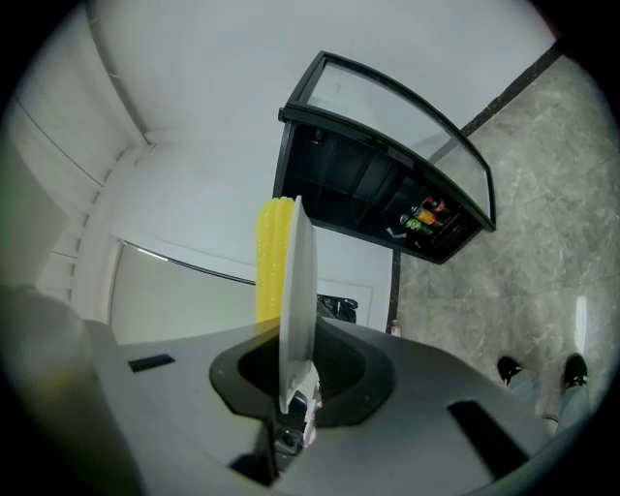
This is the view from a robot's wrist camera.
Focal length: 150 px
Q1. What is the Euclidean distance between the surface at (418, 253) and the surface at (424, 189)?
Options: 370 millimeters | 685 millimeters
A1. 370 millimeters

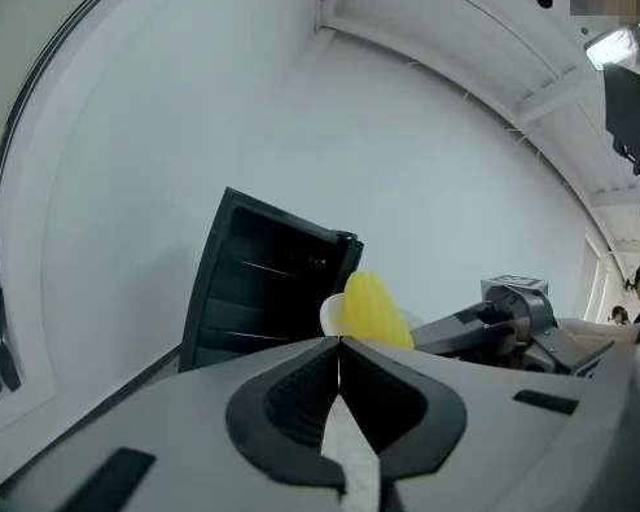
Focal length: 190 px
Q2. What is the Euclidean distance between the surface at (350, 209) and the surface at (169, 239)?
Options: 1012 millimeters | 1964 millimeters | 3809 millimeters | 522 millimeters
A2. 1012 millimeters

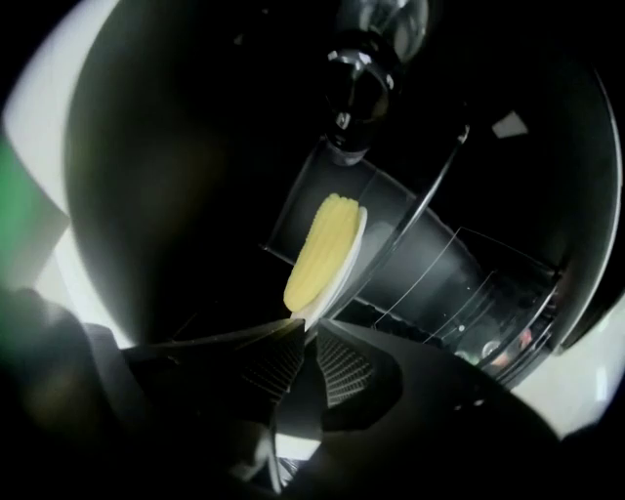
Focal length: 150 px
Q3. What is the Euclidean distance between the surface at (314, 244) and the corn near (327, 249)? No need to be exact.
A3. 14 millimeters

